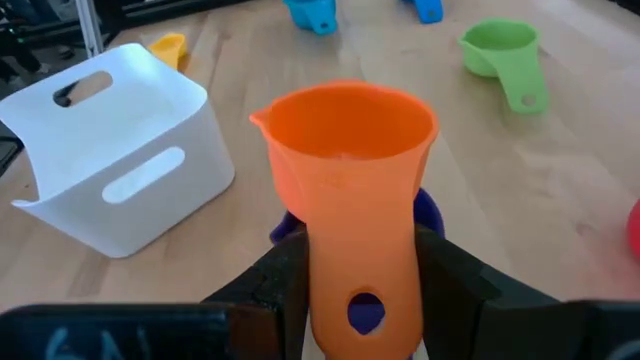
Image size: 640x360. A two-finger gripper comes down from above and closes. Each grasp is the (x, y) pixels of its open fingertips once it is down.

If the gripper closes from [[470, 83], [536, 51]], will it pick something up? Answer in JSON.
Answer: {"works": true}

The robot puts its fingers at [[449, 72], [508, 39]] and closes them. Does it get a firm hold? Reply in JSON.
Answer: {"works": true}

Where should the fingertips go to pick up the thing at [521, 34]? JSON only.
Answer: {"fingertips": [[467, 81], [543, 63]]}

